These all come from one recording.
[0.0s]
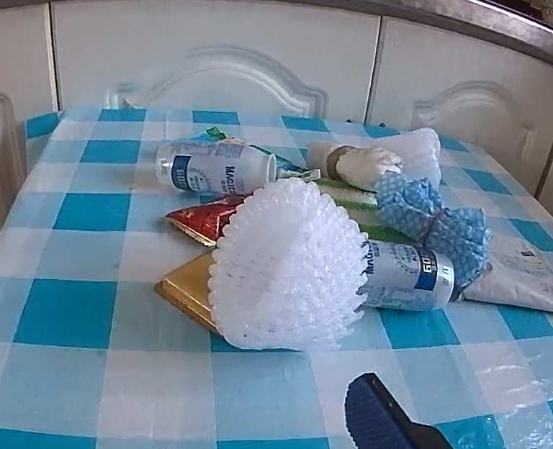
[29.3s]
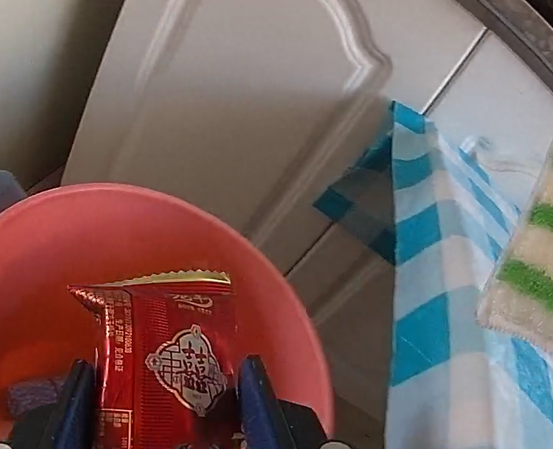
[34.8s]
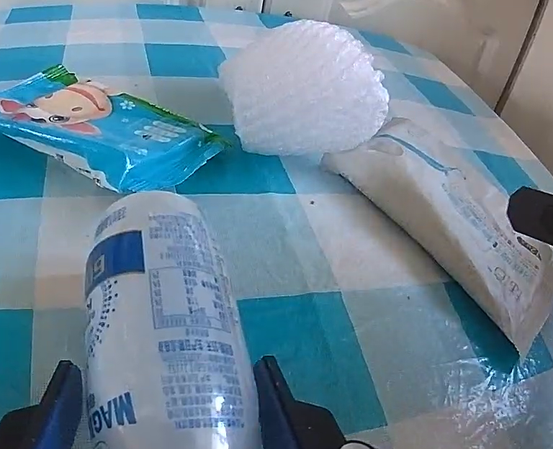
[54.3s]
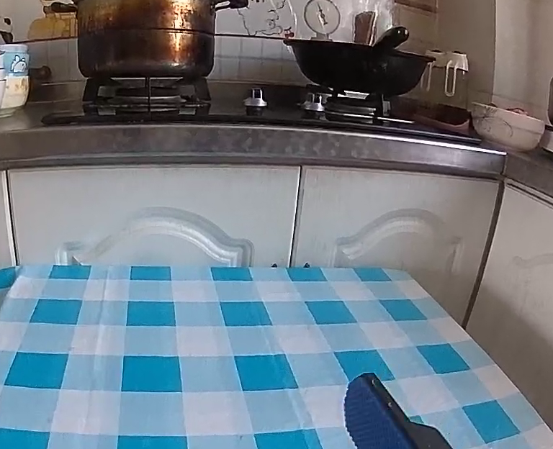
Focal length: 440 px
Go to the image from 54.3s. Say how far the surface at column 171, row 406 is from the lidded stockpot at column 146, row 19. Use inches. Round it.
Roughly 23 in in a straight line.
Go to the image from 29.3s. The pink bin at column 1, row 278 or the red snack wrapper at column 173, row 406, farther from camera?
The pink bin.
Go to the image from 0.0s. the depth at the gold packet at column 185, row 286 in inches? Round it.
Roughly 10 in.
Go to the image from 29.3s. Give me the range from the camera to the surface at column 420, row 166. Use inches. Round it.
17 in from the camera.
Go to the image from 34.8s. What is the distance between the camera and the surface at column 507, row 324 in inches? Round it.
It's roughly 7 in from the lens.
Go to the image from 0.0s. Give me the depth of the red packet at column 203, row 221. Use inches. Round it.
The camera is 12 in from the red packet at column 203, row 221.
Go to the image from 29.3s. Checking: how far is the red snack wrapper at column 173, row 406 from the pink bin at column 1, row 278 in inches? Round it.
My estimate is 7 in.
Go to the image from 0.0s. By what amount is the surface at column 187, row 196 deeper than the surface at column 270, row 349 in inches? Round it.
by 5 in
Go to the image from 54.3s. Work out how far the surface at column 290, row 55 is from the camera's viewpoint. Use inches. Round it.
43 in, roughly.
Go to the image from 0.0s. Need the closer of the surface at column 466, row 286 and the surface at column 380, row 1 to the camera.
Closer: the surface at column 466, row 286
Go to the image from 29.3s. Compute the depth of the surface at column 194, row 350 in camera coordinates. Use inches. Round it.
Depth: 4 in.
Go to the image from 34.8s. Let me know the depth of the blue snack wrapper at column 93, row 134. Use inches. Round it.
It's roughly 7 in from the lens.
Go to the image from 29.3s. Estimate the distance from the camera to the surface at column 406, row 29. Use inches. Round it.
That's 18 in.
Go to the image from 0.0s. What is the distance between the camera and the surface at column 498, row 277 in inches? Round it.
Close to 12 in.
